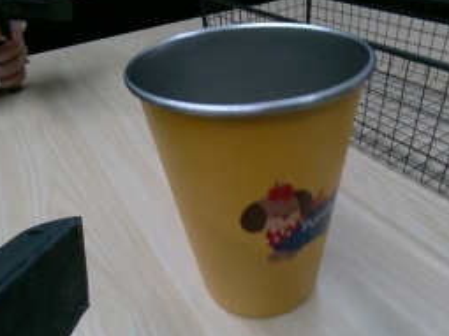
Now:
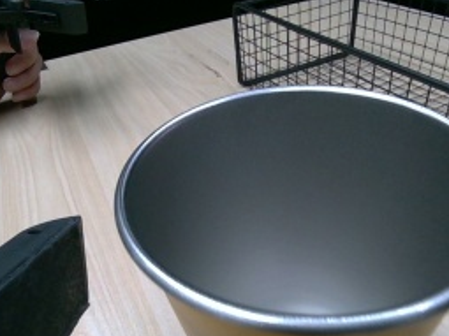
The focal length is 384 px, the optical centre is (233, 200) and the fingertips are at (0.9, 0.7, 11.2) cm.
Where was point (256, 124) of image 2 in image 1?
[218, 49]
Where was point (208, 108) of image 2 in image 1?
[184, 38]
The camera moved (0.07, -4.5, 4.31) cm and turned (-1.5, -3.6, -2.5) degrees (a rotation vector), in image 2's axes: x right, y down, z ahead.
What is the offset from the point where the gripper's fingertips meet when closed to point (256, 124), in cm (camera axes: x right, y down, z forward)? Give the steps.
In image 1: (218, 49)
Lens distortion: small
Without the rotation = (218, 49) rotated by (1.5, 3.6, 2.5) degrees = (249, 37)
Parallax in y = 37 - 124 = -87 px
Pixels from centre = 37 - 200 = -163 px
Depth = (focal length * move down - pixels from centre * move ahead) / parallax = (384 * (-4.5) - (-163) * 4.31) / (-87) = (-1728 - (-702.53)) / (-87) = -1025.47 / (-87) = 11.8 cm
Right of the camera = (x - centre x) * depth / focal length = (256 - 233) * 11.8 / 384 = 0.7 cm
Down from the camera = (y - centre y) * depth / focal length = (124 - 200) * 11.8 / 384 = -2.3 cm
From the fingertips = (right, down, depth) - fingertips = (0.7, -2.3, 11.8) - (0.9, 0.7, 11.2) = (-0.2, -3.0, 0.6) cm
Between the fingers? no
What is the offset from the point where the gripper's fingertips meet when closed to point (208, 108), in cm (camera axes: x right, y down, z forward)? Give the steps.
In image 1: (184, 38)
Lens distortion: small
Without the rotation = (184, 38) rotated by (1.5, 3.6, 2.5) degrees = (215, 25)
Parallax in y = 25 - 108 = -83 px
Pixels from centre = 25 - 200 = -175 px
Depth = (focal length * move down - pixels from centre * move ahead) / parallax = (384 * (-4.5) - (-175) * 4.31) / (-83) = (-1728 - (-754.25)) / (-83) = -973.75 / (-83) = 11.7 cm
Right of the camera = (x - centre x) * depth / focal length = (208 - 233) * 11.7 / 384 = -0.8 cm
Down from the camera = (y - centre y) * depth / focal length = (108 - 200) * 11.7 / 384 = -2.8 cm
From the fingertips = (right, down, depth) - fingertips = (-0.8, -2.8, 11.7) - (0.9, 0.7, 11.2) = (-1.7, -3.5, 0.5) cm
Between the fingers? no
